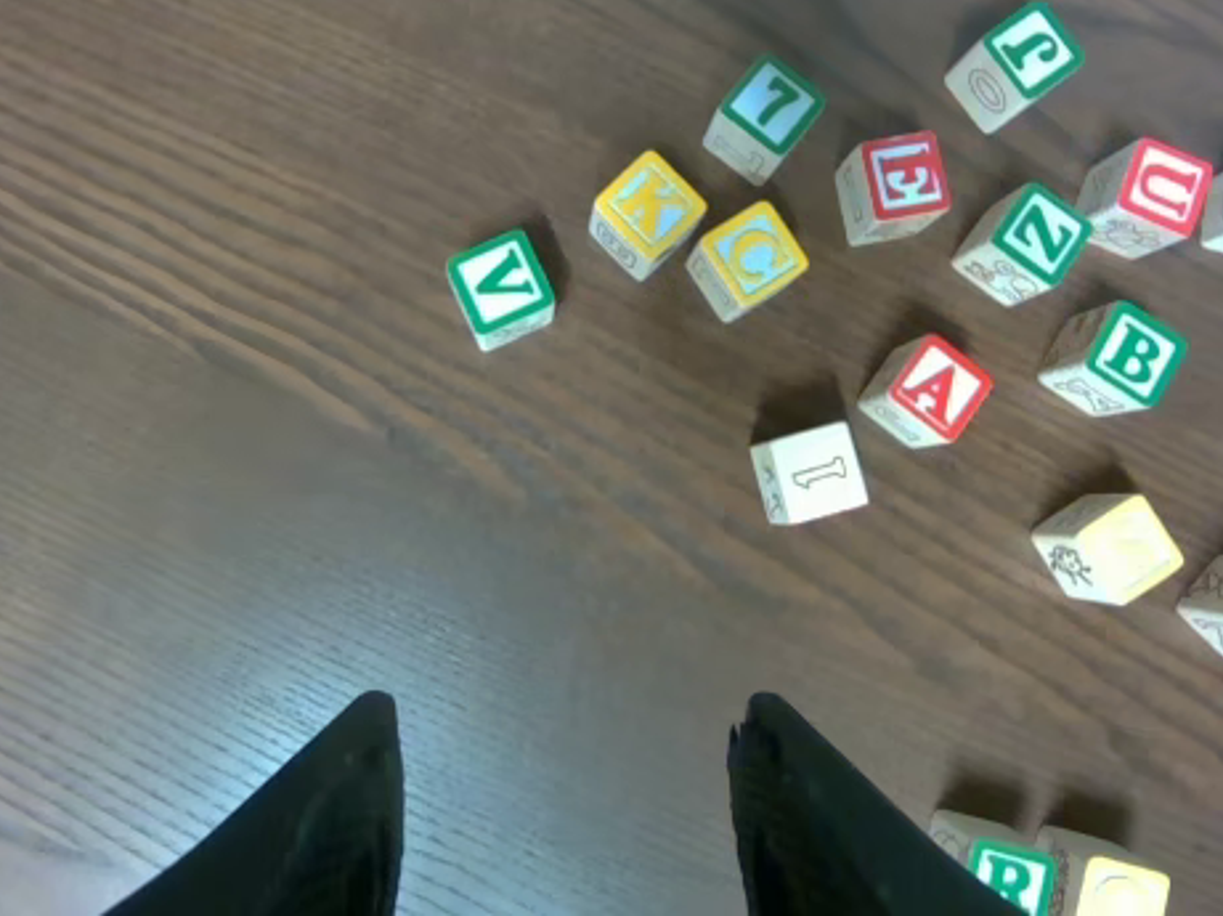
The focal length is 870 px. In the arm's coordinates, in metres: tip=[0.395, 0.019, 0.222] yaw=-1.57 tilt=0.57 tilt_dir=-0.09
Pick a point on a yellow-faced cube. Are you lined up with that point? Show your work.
Yellow-faced cube: pixel (746, 264)
Going straight down, the gripper lands at: (518, 594)
Offset right in the image ≈ 0.078 m
Offset up in the image ≈ 0.118 m
Image right, in the arm's axes = (cos(yaw), sin(yaw)) = (cos(-1.57), sin(-1.57)) = (0.001, -1.000)
Image up, in the arm's axes = (-sin(yaw), cos(yaw)) = (1.000, 0.001)
Move = offset right × image right + offset up × image up = 0.078 × (0.001, -1.000) + 0.118 × (1.000, 0.001) = (0.118, -0.078) m
Goal = tip + move = (0.395, 0.019) + (0.118, -0.078) = (0.513, -0.059) m
Distance to move = √(0.118² + (-0.078)²) = 0.141 m
Lined up (within 0.02 m)? 0.141 ≥ 0.02, so no
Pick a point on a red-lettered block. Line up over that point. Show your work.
Red-lettered block: pixel (929, 388)
Going straight down, the gripper lands at: (518, 594)
Offset right in the image ≈ 0.143 m
Offset up in the image ≈ 0.075 m
Image right, in the arm's axes = (cos(yaw), sin(yaw)) = (cos(-1.57), sin(-1.57)) = (0.001, -1.000)
Image up, in the arm's axes = (-sin(yaw), cos(yaw)) = (1.000, 0.001)
Move = offset right × image right + offset up × image up = 0.143 × (0.001, -1.000) + 0.075 × (1.000, 0.001) = (0.075, -0.143) m
Goal = tip + move = (0.395, 0.019) + (0.075, -0.143) = (0.470, -0.124) m
Distance to move = √(0.075² + (-0.143)²) = 0.161 m
Lined up already (within 0.02 m)? 0.161 ≥ 0.02, so no
